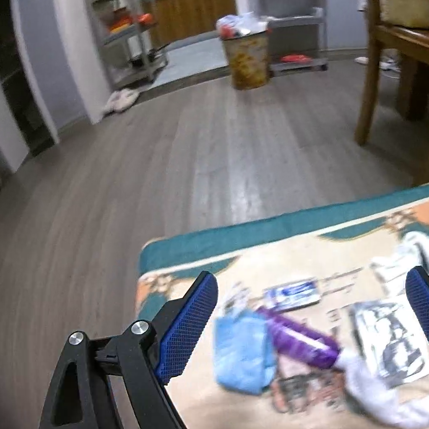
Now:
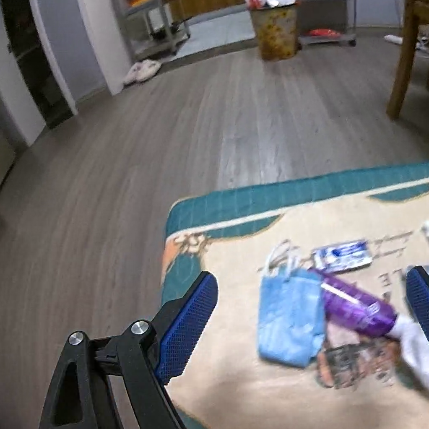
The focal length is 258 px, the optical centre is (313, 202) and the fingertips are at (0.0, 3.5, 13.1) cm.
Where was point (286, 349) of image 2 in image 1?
[240, 379]
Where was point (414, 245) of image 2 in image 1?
[362, 281]
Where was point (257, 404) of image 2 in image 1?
[221, 426]
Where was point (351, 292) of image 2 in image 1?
[298, 328]
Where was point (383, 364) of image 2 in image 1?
[332, 393]
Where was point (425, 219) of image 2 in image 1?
[373, 255]
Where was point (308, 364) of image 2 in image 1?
[261, 392]
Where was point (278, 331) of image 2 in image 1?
[231, 363]
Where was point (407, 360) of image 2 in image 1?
[352, 390]
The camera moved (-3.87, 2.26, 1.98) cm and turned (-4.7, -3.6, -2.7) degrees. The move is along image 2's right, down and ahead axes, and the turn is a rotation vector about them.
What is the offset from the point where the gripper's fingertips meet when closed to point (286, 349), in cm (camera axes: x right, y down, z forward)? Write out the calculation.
Match in image 1: (240, 379)
Lens distortion: too large to triangulate
Depth ≈ 17.7 cm
Right of the camera ≈ -2.1 cm
Down from the camera ≈ 11.4 cm
Offset = (right, down, depth) - fingertips = (-2.1, 11.4, 17.7) - (0.0, 3.5, 13.1) = (-2.1, 7.9, 4.6) cm
Between the fingers? no
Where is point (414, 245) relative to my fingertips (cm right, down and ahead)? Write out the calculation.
Match in image 1: (362, 281)
Lens distortion: too large to triangulate
Depth ≈ 26.1 cm
Right of the camera ≈ 10.9 cm
Down from the camera ≈ 4.6 cm
Offset = (right, down, depth) - fingertips = (10.9, 4.6, 26.1) - (0.0, 3.5, 13.1) = (10.9, 1.1, 13.0) cm
Between the fingers? no
